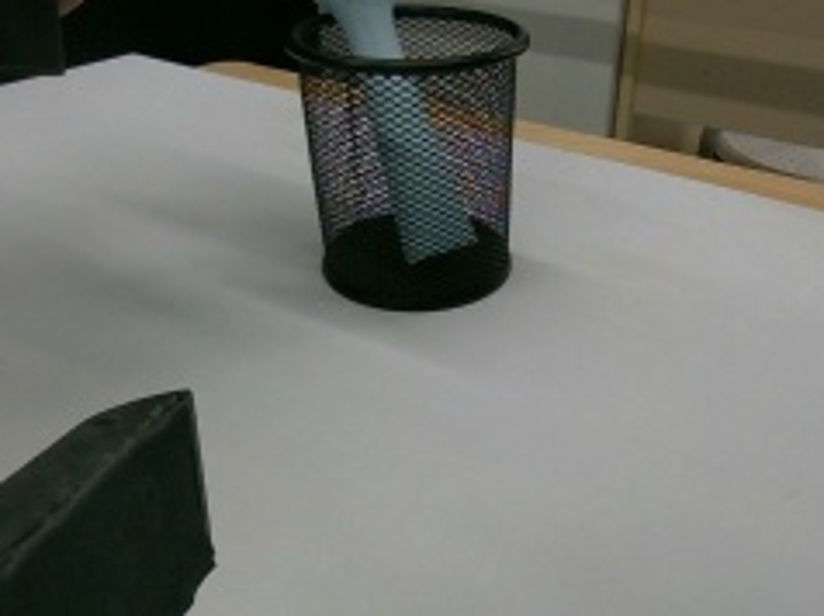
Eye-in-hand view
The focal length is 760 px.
Prompt: Taking depth into account, what's the distance between the brush handle located at (x=424, y=178) and the cup located at (x=351, y=147)?
a) 6.2cm
b) 4.1cm
c) 2.8cm
d) 9.2cm
Response: c

Prompt: Width across the cup, please.
a) 35.9cm
b) 16.6cm
c) 7.6cm
Response: c

Prompt: Determine the length of the cup.
a) 26.1cm
b) 54.3cm
c) 12.5cm
d) 113.4cm
Response: c

Prompt: What's the depth of the brush handle in this frame?
a) 14.6cm
b) 27.4cm
Response: b

